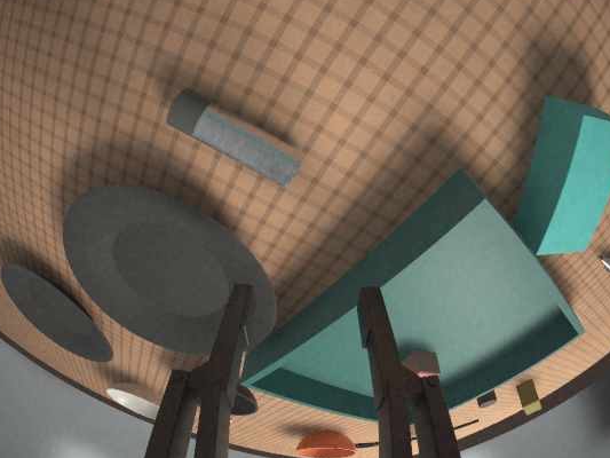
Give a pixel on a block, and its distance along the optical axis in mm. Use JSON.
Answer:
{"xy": [570, 176], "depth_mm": 115}

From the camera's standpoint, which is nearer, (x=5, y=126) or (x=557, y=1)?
(x=557, y=1)

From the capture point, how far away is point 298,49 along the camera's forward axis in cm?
12.7

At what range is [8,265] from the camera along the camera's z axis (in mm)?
219

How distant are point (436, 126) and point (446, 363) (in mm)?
258

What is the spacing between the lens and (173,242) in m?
0.20

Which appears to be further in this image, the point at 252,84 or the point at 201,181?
the point at 201,181

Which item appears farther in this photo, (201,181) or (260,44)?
(201,181)

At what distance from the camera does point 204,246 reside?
0.652 ft

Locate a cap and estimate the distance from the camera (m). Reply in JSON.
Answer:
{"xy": [486, 400], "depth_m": 0.318}

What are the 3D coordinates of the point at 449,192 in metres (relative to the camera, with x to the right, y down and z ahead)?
(0.081, -0.020, 0.156)

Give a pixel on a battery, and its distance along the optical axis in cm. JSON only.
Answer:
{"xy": [235, 137], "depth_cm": 13.6}

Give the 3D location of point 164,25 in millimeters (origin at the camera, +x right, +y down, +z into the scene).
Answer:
(-73, -103, 119)

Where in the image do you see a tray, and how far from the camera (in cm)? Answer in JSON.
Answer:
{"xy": [429, 312], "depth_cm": 22.9}

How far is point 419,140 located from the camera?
150mm

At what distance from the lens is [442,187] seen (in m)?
0.16

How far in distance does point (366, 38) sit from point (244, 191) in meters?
0.11

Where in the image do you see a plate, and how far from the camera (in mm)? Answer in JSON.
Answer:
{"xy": [161, 267], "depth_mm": 215}

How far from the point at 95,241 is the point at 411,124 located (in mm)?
233

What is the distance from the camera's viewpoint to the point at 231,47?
0.13 metres

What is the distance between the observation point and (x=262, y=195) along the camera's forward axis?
177 mm
